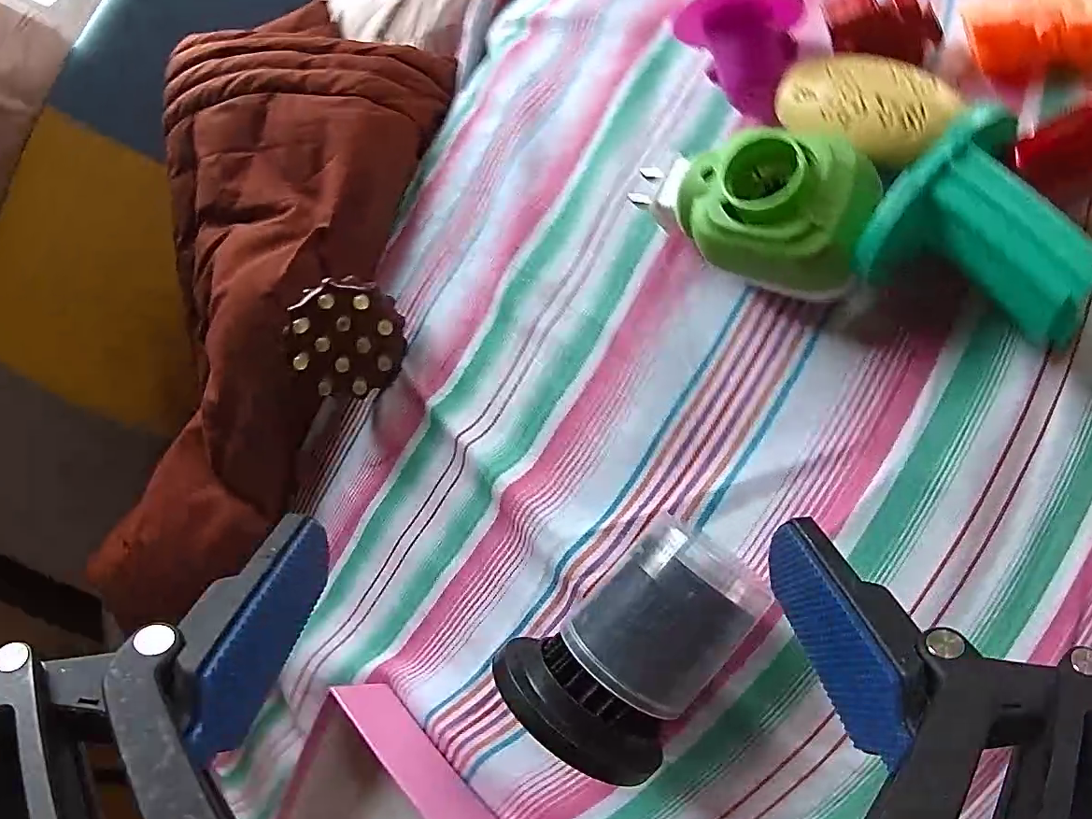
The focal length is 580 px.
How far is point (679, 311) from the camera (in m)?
0.20
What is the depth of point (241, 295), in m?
0.31
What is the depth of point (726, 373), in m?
0.18
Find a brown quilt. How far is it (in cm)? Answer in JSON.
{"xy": [271, 227], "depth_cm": 33.1}
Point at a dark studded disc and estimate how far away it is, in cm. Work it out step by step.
Position in the image: (343, 339)
Edge pixels: (345, 280), (345, 398)
Span in pixels = 398 - 280 = 118 px
Actual span ≈ 5.9 cm
Depth = focal length × actual span / span in pixels = 580 × 5.9 / 118 = 29.0 cm
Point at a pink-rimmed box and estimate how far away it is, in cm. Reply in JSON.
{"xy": [439, 787], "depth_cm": 16.9}
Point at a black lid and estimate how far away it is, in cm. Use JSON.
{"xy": [577, 721], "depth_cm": 12.3}
